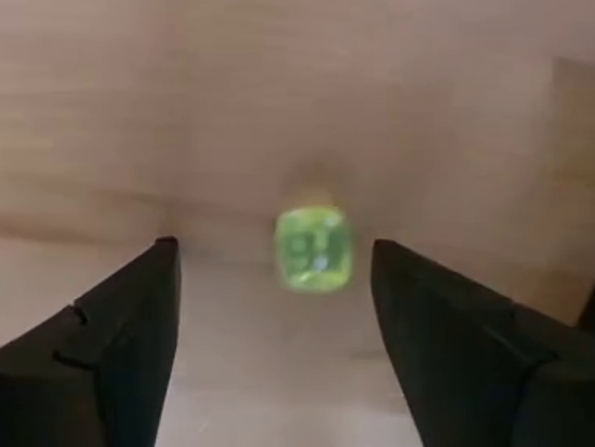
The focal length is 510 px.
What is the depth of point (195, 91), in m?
0.096
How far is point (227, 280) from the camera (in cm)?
11.0
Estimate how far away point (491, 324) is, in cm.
6.8
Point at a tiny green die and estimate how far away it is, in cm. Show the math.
Location: (314, 249)
Edges: (313, 202), (313, 293)
Apparent size = 293 - 202 = 91 px
Actual size: about 2.0 cm
Distance from the camera = focal length * actual size / apparent size = 510 * 2.0 / 91 = 11.2 cm
